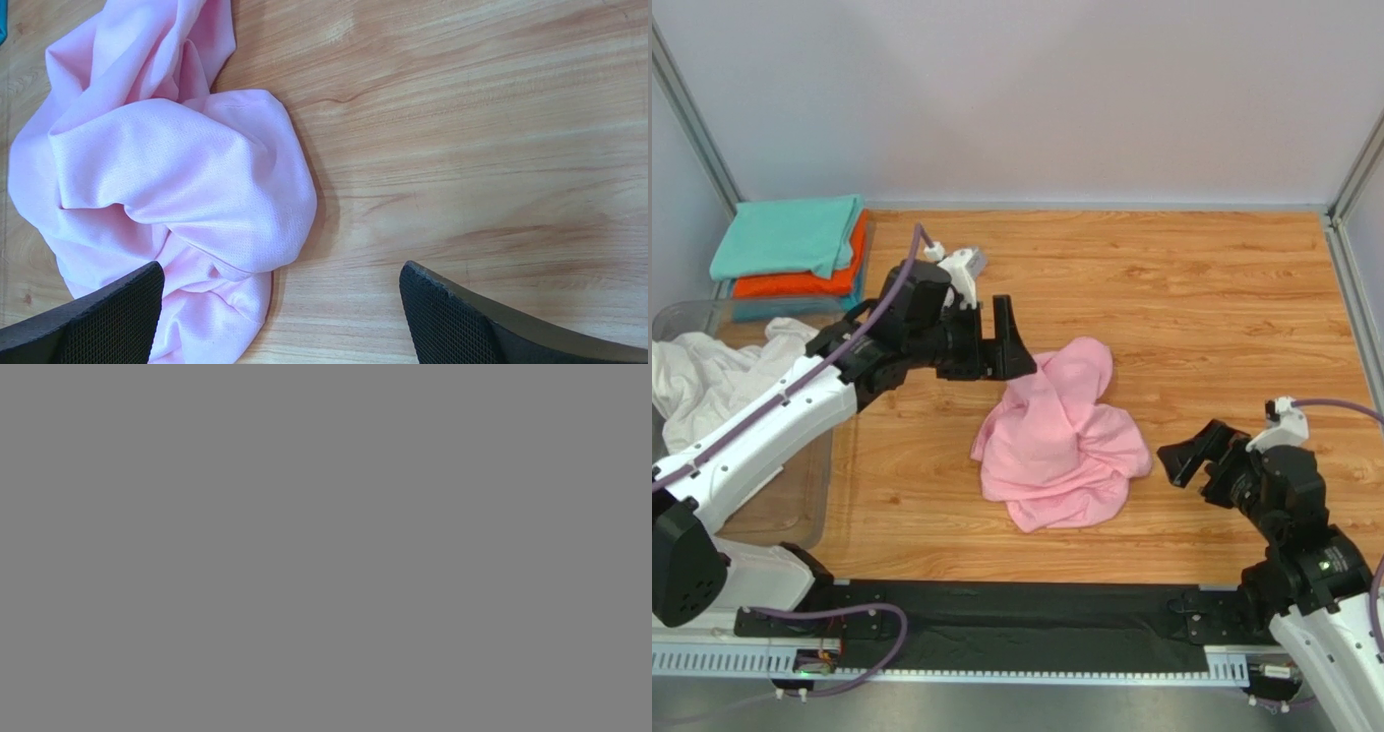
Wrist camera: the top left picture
(1) The pink t-shirt @ 174,184, relative to the gripper: left side or right side?
Solution: Left.
(2) How much reach is still needed along the approach axis to get level with the pink t-shirt @ 174,184, in m?
Solution: 0.080 metres.
